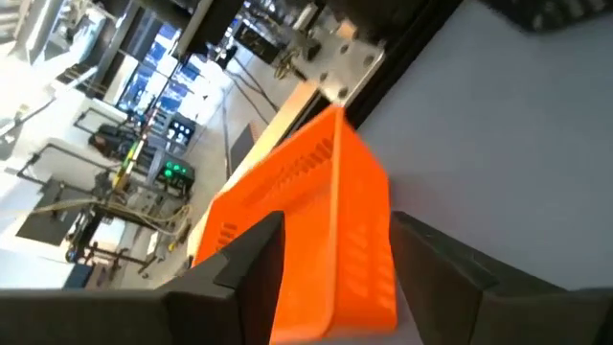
Exercise: find the lateral displacement from the fingertips to the black basket near [541, 15]. [m]
Answer:
0.098 meters to the right
Moving forward 0.03 meters along where it's aimed, does the hand stay short of the black basket near [541, 15]?
Answer:
yep
